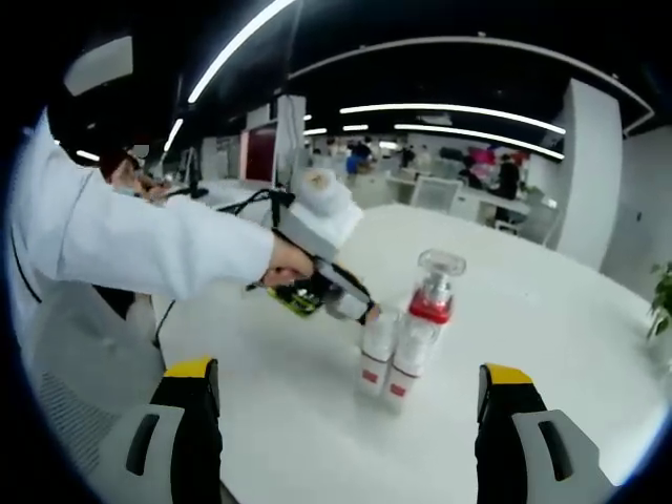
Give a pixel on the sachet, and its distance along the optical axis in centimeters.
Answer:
(298,302), 37.4 centimeters

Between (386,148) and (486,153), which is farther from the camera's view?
(386,148)

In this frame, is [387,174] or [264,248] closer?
[264,248]

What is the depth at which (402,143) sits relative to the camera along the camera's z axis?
13.406 feet

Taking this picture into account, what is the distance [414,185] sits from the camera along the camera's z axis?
8.020 ft

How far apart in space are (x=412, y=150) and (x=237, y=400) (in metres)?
4.794

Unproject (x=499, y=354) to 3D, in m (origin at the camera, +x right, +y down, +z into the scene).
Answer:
(0.228, 0.140, 0.263)

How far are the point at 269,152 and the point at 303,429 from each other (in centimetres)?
73.9

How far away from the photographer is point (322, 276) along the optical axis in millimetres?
224

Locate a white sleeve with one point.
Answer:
(137, 247)

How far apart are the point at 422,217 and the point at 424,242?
1.026 feet

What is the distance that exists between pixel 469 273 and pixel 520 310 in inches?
6.50

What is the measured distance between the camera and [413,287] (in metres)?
0.433

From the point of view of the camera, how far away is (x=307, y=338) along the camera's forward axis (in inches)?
11.90

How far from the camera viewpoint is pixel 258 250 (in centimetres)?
20.0

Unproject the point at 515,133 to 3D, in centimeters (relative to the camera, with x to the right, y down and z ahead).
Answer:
(330.3, -258.5, 296.8)

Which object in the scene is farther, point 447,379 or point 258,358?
point 258,358

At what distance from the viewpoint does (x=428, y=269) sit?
166mm

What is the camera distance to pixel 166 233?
0.141 meters
